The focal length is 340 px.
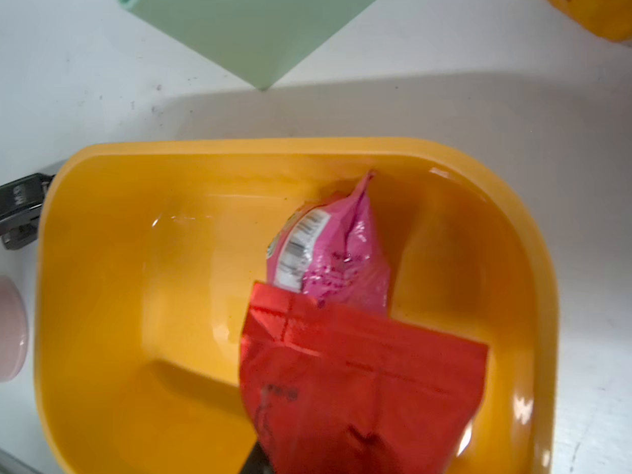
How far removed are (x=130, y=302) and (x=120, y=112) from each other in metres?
0.129

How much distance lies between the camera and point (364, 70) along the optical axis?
0.179 m

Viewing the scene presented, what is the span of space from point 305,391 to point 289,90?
16.9cm

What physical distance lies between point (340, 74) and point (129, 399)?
8.73 inches

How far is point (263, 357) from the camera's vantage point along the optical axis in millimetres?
75

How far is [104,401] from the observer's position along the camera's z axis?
0.689 ft

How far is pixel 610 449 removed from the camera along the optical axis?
142 mm

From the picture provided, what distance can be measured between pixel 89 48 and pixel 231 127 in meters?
0.151

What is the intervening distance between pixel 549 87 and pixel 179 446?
0.253 meters

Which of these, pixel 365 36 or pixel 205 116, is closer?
pixel 365 36

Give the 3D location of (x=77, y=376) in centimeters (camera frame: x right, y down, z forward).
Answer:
(-13.7, 7.4, 20.4)

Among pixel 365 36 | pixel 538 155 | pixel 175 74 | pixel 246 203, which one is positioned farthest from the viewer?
pixel 175 74

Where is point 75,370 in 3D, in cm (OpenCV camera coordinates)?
(-13.8, 7.1, 20.4)

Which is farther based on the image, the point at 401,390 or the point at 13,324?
the point at 13,324

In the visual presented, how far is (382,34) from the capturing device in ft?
0.571

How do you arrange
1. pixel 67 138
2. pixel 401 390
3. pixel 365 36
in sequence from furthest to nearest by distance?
1. pixel 67 138
2. pixel 365 36
3. pixel 401 390

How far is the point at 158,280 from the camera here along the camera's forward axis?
0.783 feet

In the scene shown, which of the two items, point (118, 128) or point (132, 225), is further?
point (118, 128)

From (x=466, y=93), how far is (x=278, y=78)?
0.105m

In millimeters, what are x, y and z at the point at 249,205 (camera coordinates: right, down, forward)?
(-39, -18, 206)

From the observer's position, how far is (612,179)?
13.7 cm

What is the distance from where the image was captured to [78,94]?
27.2cm

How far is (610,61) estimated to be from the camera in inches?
5.34
